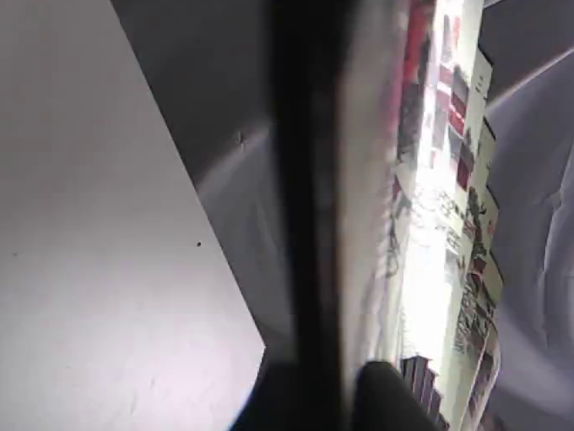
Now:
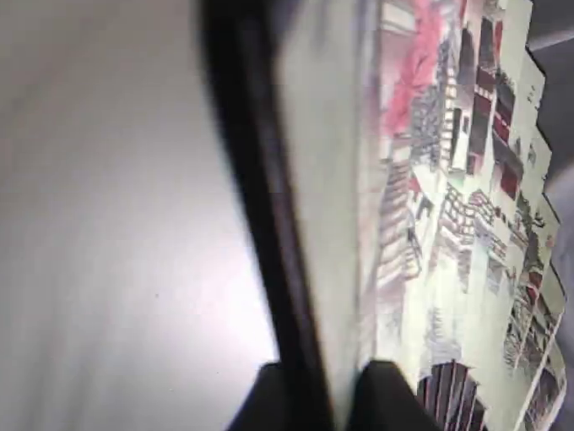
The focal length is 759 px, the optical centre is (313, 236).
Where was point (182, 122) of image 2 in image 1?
out of view
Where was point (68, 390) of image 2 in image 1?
out of view
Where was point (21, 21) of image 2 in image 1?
out of view
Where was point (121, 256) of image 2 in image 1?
out of view
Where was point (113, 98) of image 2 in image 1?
out of view
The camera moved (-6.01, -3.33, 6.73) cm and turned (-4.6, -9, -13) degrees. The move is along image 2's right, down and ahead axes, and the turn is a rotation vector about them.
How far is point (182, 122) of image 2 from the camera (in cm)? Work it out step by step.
In image 1: out of view, so can't triangulate
Depth ≈ 37.4 cm
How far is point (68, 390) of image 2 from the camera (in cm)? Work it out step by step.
In image 1: out of view, so can't triangulate
Depth ≈ 35.2 cm
